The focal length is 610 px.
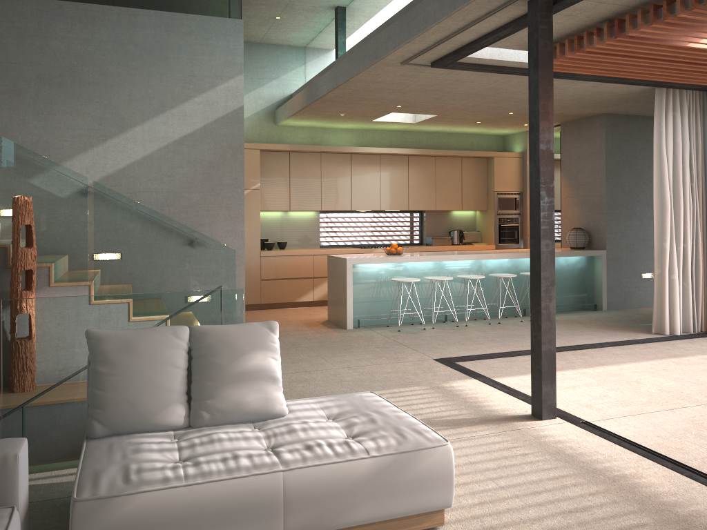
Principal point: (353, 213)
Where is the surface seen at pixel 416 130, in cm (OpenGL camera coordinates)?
(112, 148, -1084)

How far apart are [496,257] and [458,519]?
586 cm

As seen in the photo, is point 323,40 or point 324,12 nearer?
point 324,12

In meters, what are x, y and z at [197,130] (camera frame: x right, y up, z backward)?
(-1.82, 0.97, -7.09)

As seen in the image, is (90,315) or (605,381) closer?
(90,315)

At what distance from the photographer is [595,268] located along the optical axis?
9.23m

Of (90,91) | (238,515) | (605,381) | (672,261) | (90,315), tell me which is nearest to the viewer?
(238,515)

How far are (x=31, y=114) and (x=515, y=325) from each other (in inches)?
246

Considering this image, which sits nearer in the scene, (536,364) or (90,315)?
(90,315)

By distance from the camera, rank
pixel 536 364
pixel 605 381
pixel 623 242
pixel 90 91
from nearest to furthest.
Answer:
pixel 536 364 < pixel 605 381 < pixel 90 91 < pixel 623 242

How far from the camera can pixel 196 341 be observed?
3105 millimetres

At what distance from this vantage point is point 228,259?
5.88 m

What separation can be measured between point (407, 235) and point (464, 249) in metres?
1.09

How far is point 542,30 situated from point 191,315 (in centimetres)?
303

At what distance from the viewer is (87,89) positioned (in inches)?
263

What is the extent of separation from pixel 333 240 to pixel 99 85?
16.3 feet

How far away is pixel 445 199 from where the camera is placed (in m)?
10.8

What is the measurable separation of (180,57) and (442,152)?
5.00 metres

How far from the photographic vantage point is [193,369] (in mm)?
3072

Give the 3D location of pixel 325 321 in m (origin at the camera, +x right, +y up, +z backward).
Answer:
(-0.38, -1.47, -8.34)

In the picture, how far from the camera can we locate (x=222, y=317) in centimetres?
377

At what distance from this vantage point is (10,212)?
5248mm

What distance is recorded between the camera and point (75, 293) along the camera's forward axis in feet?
17.5
